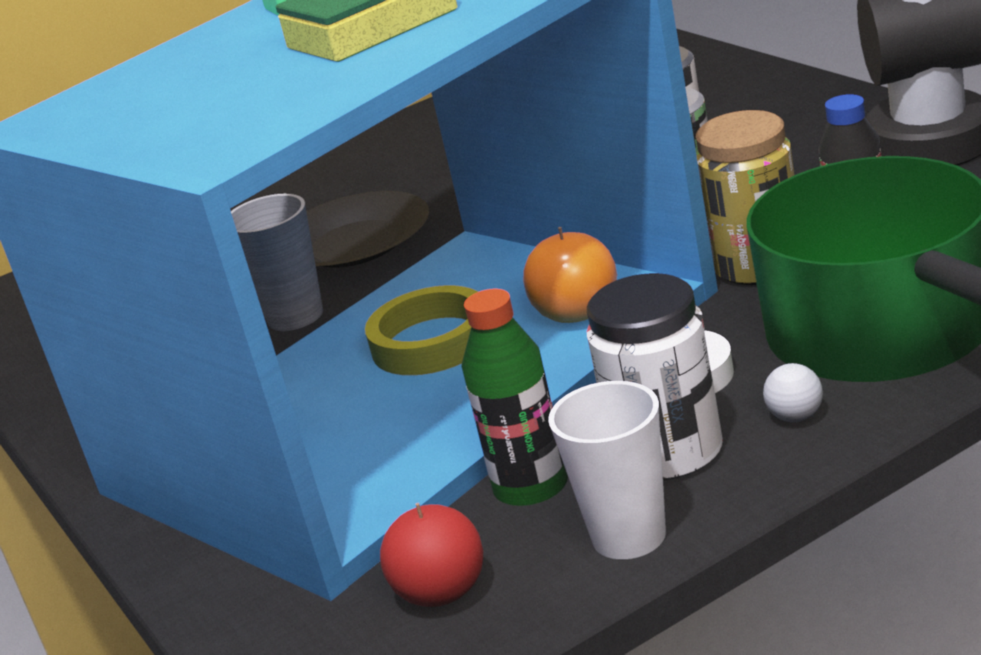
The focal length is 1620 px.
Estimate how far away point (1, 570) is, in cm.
259.4
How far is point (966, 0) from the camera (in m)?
1.350
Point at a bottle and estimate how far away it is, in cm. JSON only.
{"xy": [510, 403], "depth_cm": 105.4}
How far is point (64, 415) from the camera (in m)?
1.341
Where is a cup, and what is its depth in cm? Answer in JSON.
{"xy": [614, 465], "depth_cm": 97.5}
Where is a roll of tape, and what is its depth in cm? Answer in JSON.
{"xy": [414, 314], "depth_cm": 131.3}
